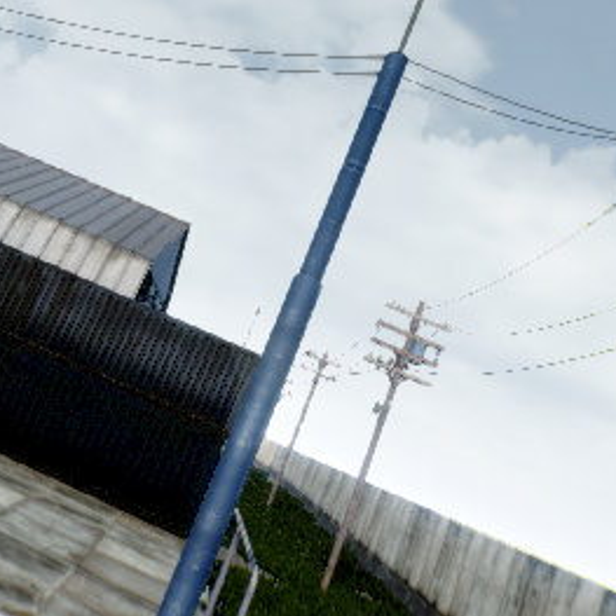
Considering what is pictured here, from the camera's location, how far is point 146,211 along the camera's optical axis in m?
61.3

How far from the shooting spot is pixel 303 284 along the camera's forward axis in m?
7.46

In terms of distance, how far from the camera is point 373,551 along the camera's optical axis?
37.6 metres

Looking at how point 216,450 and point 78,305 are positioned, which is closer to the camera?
point 216,450

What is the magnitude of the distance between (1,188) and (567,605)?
149 ft

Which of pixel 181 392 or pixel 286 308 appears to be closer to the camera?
pixel 286 308

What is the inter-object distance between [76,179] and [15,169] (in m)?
5.89

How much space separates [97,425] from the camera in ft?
74.3

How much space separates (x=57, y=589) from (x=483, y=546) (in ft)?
54.3

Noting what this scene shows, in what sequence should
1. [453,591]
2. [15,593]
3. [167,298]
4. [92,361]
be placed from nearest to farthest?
[15,593] → [92,361] → [453,591] → [167,298]

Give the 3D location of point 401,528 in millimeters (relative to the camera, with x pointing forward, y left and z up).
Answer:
(34838, -3696, -9185)

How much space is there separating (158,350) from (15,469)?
6437mm

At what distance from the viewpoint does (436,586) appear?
93.4 feet

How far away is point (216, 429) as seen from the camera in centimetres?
2563

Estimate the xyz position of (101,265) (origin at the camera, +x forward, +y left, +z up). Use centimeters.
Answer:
(5024, 1442, 306)

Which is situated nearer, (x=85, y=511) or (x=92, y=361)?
(x=85, y=511)

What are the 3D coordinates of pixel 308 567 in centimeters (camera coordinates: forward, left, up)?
(2760, 27, -872)

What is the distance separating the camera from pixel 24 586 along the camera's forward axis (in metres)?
11.9

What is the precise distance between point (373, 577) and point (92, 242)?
2838cm

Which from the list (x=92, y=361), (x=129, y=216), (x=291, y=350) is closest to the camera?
(x=291, y=350)

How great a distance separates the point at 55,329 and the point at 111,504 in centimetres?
642

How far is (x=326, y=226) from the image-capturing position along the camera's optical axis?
25.0 feet

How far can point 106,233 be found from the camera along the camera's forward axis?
52321 millimetres
